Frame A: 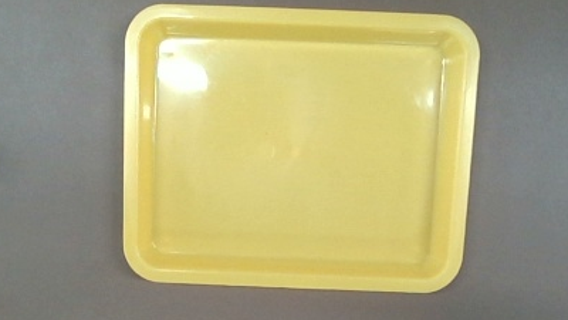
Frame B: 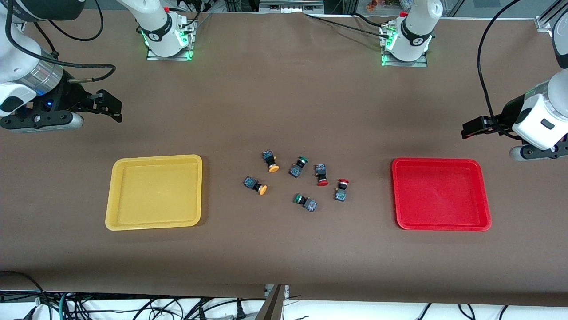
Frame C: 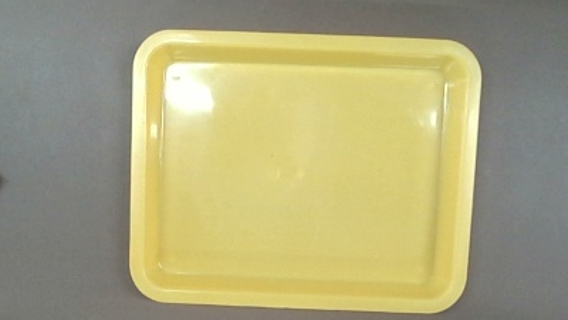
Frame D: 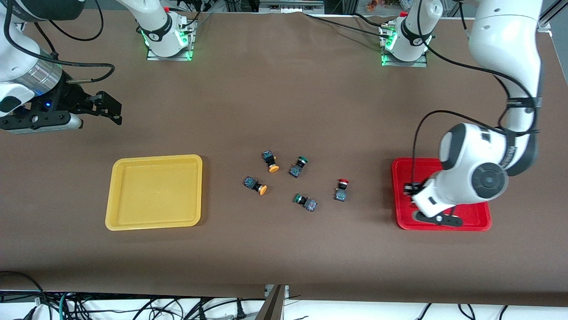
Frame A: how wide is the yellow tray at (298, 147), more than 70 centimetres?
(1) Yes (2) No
(2)
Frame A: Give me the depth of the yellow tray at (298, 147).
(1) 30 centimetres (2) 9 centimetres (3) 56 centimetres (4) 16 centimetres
(3)
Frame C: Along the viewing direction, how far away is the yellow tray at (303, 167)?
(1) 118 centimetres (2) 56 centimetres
(2)
